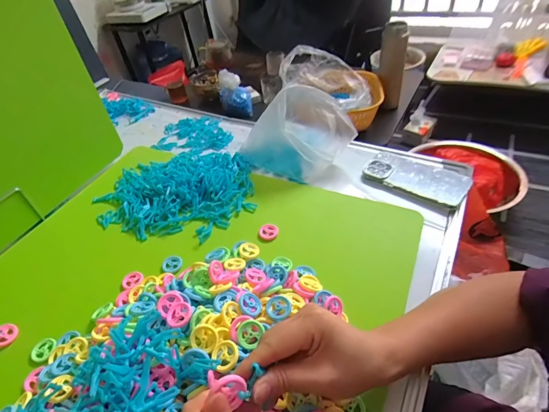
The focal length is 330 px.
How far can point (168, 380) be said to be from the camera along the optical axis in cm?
34.2

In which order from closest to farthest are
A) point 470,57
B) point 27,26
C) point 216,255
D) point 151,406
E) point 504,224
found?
point 151,406
point 216,255
point 27,26
point 504,224
point 470,57

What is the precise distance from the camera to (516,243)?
99.3 centimetres

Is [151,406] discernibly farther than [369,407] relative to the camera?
No

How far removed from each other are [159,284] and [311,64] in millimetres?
680

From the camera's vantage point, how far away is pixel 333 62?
2.891 feet

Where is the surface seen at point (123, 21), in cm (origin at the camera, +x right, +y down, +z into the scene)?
(-64.5, -78.6, 139.7)

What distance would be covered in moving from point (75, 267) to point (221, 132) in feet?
1.276

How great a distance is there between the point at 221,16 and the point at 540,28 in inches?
59.78

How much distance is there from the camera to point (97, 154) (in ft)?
2.254

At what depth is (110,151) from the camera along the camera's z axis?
68.5 cm

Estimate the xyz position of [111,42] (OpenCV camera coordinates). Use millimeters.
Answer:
(-735, -736, 1472)

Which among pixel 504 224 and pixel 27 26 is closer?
pixel 27 26

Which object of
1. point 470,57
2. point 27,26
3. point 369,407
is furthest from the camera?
point 470,57

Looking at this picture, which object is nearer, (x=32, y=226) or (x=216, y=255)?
(x=216, y=255)

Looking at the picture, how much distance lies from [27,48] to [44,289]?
0.412 metres

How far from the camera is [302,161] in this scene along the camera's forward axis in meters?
0.574

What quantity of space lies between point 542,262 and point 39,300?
1153mm

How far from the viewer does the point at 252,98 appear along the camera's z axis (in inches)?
39.58

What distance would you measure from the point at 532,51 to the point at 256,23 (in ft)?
3.558

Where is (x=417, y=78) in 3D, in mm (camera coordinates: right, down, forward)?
(413, -370, 982)

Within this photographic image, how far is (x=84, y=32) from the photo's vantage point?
131.4 centimetres

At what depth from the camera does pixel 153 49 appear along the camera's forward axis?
4.919 ft
